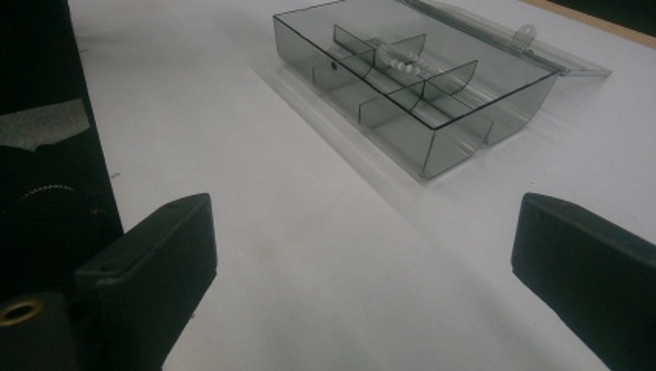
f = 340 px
> Quick one: depth of the surface at (407, 187)? A rough figure will do.
Around 8 in.
> Would the surface at (372, 319) be farther from the viewpoint than the box seen at (455, 130)?
no
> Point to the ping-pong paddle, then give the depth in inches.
I can't tell, because I don't see any ping-pong paddle.
